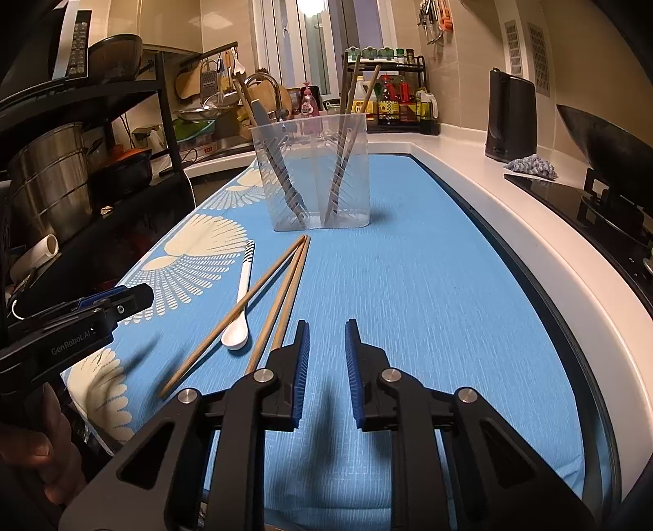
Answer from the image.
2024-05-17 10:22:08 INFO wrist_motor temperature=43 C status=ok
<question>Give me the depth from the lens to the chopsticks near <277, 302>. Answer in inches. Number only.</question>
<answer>9</answer>
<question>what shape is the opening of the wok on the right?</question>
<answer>round</answer>
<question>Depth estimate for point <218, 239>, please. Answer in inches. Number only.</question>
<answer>14</answer>
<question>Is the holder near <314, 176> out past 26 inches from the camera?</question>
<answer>no</answer>
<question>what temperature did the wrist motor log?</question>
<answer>43 C</answer>
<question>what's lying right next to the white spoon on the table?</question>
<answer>wooden chopsticks</answer>
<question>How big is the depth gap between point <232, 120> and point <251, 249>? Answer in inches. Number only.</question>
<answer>32</answer>
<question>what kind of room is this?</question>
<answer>a kitchen</answer>
